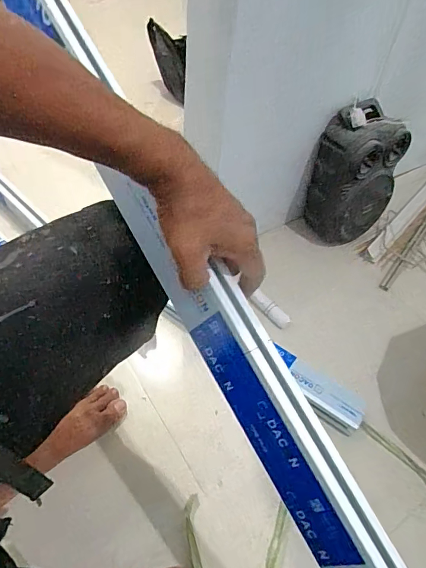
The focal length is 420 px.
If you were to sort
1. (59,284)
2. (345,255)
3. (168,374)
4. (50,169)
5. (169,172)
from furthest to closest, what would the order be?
1. (50,169)
2. (345,255)
3. (168,374)
4. (59,284)
5. (169,172)

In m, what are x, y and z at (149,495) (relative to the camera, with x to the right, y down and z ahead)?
(-0.102, 0.338, 0.671)

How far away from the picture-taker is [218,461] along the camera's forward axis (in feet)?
2.30

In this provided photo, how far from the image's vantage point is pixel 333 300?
0.96m

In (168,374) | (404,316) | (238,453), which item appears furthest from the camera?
(404,316)

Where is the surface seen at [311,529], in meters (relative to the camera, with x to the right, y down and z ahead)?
(0.088, 0.219, 0.375)

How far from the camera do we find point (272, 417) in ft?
1.23

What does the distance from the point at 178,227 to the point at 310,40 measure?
62.2 centimetres

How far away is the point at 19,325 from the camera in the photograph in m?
0.40

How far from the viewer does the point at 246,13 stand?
722mm

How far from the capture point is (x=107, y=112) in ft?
1.01

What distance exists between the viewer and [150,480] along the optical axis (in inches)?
26.97

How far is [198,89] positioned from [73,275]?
576 millimetres

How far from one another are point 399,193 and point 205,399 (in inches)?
32.39

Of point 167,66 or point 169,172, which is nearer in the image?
point 169,172

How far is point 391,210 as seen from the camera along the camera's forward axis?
3.613 feet

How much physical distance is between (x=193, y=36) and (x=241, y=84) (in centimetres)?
12.6

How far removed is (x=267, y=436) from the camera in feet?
1.25

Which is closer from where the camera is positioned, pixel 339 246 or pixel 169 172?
pixel 169 172

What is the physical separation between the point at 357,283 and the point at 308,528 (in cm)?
68.9

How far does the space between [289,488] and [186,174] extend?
292mm

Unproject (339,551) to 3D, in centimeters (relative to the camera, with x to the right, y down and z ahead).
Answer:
(10.9, 23.0, 36.2)

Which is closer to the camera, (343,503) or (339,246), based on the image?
(343,503)
